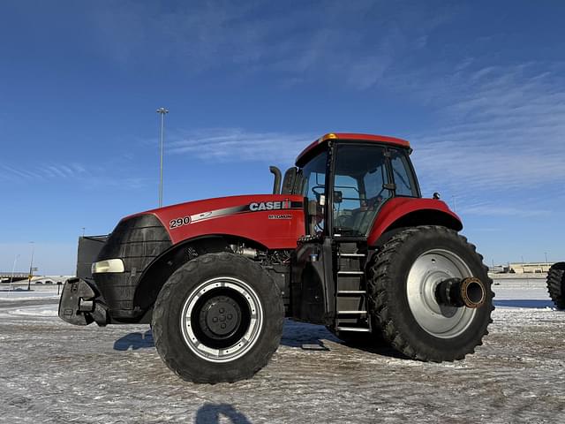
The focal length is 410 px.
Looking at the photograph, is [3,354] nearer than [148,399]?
No

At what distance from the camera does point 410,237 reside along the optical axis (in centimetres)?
436

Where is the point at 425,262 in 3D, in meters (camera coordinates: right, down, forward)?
(1.56, 0.55, 4.52)

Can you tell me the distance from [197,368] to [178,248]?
1.27 m

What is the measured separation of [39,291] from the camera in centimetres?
3519

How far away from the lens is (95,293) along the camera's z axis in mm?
4250

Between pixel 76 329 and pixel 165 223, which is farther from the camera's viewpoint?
pixel 76 329

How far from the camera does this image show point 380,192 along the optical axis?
4988 mm

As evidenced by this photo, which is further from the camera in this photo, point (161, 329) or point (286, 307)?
point (286, 307)

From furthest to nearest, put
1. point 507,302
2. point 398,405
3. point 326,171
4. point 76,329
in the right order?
point 507,302 > point 76,329 > point 326,171 > point 398,405

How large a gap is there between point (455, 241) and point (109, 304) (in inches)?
144

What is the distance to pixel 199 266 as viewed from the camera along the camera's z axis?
11.8ft

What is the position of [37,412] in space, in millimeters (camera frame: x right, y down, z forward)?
(-1672, 1365, 2822)

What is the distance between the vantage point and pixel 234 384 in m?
3.44

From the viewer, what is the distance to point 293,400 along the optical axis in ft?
9.91

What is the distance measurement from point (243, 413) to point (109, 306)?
1.95m

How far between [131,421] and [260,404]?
0.86 metres

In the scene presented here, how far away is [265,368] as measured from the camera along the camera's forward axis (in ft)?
13.3

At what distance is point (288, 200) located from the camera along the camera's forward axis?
4625 millimetres

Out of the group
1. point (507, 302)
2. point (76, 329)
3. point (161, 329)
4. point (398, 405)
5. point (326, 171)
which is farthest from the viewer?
point (507, 302)

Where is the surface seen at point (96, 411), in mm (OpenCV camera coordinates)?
(-1273, 1363, 2832)

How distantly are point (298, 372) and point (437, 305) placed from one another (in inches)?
65.6

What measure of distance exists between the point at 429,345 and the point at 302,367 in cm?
130
